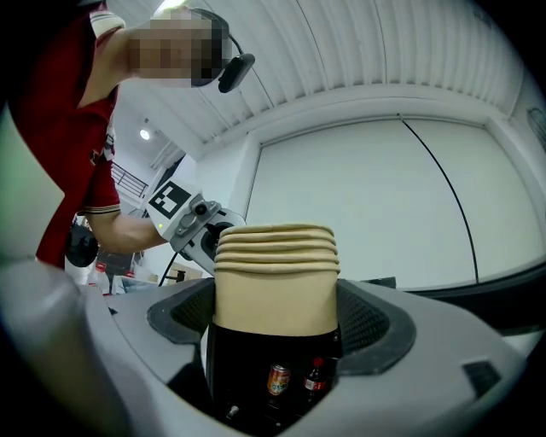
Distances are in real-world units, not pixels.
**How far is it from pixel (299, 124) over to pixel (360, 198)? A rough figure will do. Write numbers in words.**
one hundred sixteen centimetres

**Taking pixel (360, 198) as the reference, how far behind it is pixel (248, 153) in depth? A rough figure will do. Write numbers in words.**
fifty-nine centimetres

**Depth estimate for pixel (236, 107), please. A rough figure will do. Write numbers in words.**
one hundred forty-five centimetres

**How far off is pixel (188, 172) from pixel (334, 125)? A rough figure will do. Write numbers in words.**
two hundred forty-five centimetres

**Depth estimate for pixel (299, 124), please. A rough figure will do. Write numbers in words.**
one hundred thirty-five centimetres

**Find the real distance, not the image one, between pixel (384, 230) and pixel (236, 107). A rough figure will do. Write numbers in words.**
two hundred seventeen centimetres

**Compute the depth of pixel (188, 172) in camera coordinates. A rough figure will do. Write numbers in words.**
two hundred seven centimetres

